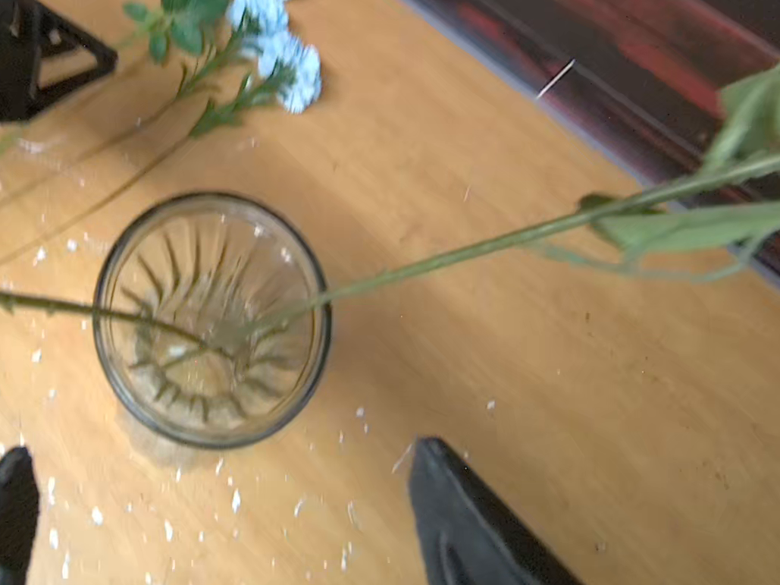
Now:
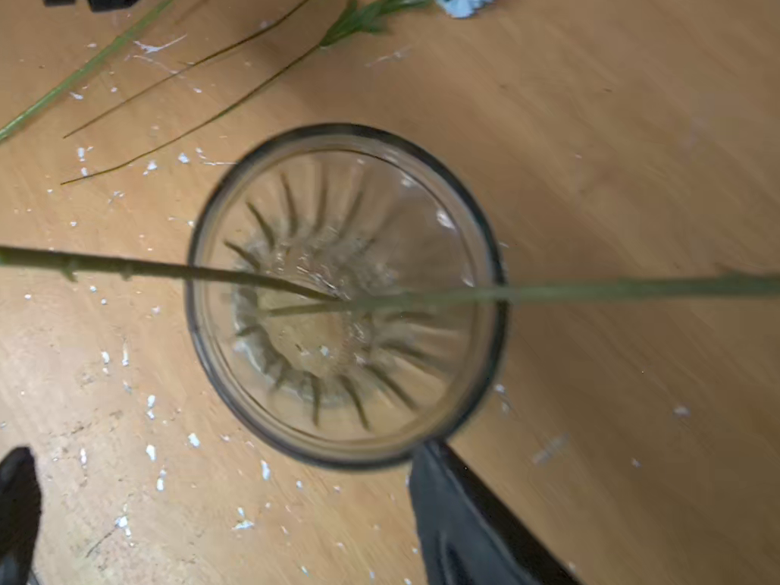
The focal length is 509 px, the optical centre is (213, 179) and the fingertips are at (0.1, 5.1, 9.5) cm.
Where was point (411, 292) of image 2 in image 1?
[269, 313]
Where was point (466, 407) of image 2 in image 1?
[310, 384]
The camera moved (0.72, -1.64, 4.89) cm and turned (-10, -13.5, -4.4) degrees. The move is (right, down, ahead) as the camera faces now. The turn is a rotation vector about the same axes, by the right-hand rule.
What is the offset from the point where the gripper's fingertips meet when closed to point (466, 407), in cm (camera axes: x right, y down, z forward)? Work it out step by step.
In image 1: (310, 384)
Lens distortion: small
With the camera's turn undone = (310, 384) rotated by (10, 13.5, 4.4) degrees = (420, 308)
Disparity in y = 308 − 407 = -99 px
Pixels from centre = 308 − 179 = 129 px
Depth = (focal length × move down − pixels from centre × move ahead) / disparity = (509 × (-1.64) − 129 × 4.89) / (-99) = (-834.76 − 630.81) / (-99) = -1465.57 / (-99) = 14.8 cm
Right of the camera ≈ 7.3 cm
Down from the camera ≈ 6.2 cm
Offset = (right, down, depth) − fingertips = (7.3, 6.2, 14.8) − (0.1, 5.1, 9.5) = (7.2, 1.1, 5.3) cm
Is that point where the fingertips would close? no
